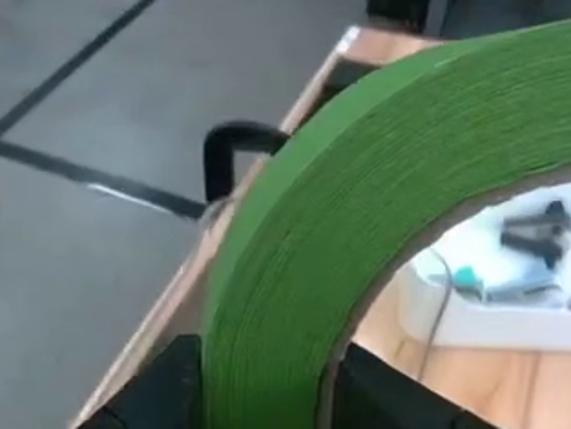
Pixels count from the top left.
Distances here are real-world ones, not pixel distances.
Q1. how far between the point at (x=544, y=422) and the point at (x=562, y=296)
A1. about 103 millimetres

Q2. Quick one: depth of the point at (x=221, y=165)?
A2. about 606 millimetres

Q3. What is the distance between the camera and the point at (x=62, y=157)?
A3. about 1926 millimetres

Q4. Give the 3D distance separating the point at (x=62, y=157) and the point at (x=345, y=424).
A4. about 1999 millimetres

